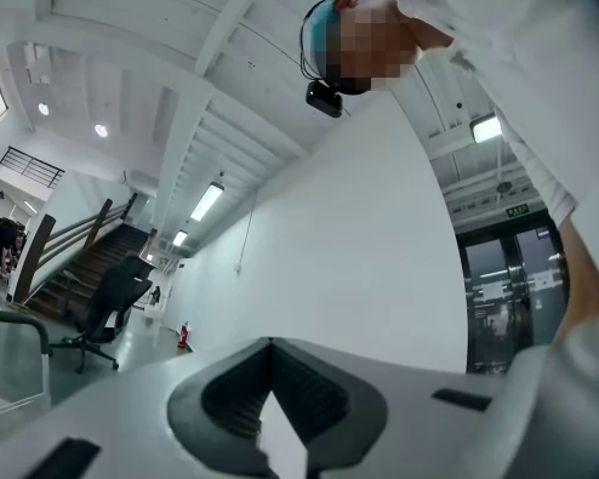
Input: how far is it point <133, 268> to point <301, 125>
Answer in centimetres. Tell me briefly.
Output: About 197 cm apart.
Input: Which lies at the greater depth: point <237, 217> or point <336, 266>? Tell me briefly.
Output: Point <237, 217> sits farther back.
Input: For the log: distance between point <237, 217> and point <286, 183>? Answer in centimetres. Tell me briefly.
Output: My estimate is 118 cm.
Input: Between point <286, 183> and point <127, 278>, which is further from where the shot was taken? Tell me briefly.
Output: Point <286, 183> lies farther out.
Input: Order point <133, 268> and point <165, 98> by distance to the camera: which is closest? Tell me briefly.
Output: Point <133, 268> is nearer the lens.
